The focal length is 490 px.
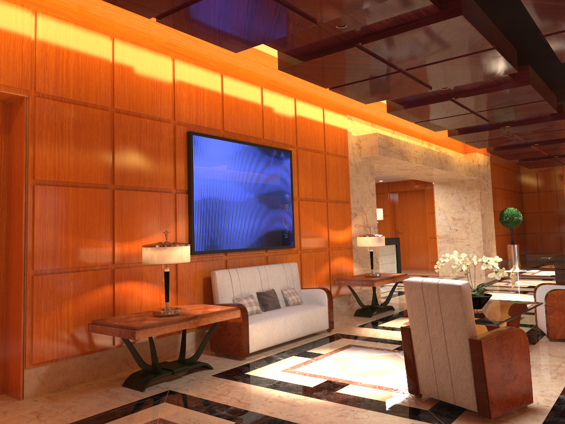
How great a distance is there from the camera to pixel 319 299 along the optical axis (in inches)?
261

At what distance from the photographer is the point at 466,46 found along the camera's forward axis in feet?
17.3

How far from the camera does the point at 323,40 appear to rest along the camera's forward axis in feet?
17.1

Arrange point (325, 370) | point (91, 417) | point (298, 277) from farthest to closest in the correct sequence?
point (298, 277) > point (325, 370) > point (91, 417)

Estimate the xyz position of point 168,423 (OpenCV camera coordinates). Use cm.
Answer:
(-82, 167, 352)

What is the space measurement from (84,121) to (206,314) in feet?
7.28

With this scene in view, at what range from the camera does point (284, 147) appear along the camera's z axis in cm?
729

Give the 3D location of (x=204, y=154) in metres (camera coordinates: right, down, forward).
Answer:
(-0.94, -0.46, 5.93)

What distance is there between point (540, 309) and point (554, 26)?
330cm

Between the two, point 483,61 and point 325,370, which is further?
point 483,61

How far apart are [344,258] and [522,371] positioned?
4898 millimetres

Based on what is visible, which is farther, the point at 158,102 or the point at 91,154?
the point at 158,102

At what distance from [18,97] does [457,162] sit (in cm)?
1063

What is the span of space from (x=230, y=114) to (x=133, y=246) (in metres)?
2.25

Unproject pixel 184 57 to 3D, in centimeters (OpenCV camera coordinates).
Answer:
(-118, -162, 590)

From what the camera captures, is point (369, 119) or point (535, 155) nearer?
point (369, 119)

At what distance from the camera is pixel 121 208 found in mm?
5018

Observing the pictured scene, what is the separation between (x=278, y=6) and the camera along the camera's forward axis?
4.20 meters

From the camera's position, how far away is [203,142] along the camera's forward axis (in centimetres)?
592

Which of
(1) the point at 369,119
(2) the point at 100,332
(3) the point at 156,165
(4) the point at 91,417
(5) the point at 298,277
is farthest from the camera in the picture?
(1) the point at 369,119

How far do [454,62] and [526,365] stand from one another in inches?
140

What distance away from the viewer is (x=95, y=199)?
480 cm

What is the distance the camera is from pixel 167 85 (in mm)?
5623
